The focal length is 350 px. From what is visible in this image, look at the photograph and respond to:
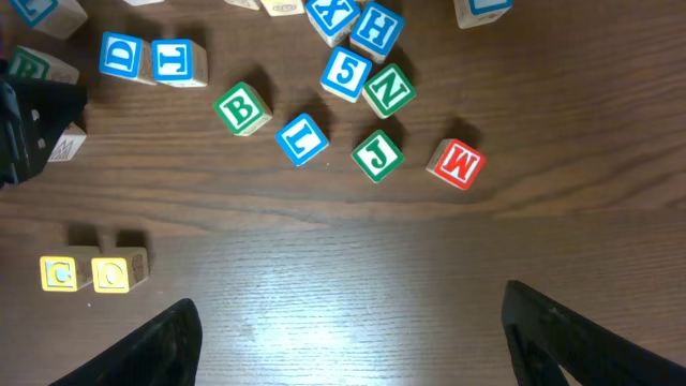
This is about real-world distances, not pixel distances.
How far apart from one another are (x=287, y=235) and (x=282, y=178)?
50mm

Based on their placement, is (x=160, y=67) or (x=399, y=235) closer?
(x=160, y=67)

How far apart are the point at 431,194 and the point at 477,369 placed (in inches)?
6.67

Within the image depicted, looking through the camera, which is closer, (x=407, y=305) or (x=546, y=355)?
(x=546, y=355)

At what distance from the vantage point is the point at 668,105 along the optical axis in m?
0.28

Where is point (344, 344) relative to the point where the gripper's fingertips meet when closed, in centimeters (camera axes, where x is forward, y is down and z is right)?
(22.5, 10.6, 0.5)

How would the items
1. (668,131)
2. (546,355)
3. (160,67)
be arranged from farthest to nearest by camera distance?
(668,131)
(160,67)
(546,355)

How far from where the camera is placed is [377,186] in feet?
0.98

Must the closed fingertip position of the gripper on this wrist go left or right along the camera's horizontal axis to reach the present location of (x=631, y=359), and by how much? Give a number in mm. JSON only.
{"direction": "right", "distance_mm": 48}

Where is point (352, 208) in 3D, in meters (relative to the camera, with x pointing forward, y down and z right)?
(0.302, 0.015, 0.011)

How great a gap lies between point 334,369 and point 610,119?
0.32 m

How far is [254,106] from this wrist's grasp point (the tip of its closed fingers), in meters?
0.21

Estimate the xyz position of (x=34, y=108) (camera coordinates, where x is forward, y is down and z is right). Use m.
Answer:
(0.227, -0.054, -0.201)

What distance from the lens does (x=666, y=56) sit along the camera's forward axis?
0.28 m

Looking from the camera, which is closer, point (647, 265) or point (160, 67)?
point (160, 67)

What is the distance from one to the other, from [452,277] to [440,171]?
10.4cm

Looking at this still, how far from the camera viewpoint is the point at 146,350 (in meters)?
0.07

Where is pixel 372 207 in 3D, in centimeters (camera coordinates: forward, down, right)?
(30.2, 1.4, 2.8)

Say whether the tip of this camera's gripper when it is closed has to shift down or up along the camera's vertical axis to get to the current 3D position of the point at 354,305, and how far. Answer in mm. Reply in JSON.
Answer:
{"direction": "down", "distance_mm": 68}

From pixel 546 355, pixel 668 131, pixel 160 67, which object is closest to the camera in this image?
pixel 546 355

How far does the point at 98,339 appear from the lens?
0.33 meters

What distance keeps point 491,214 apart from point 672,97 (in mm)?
171

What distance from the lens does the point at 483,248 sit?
0.30m

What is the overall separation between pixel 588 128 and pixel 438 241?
0.510 feet

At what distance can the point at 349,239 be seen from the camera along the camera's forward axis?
0.31 metres

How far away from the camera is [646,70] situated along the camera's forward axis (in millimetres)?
279

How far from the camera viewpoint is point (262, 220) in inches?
12.07
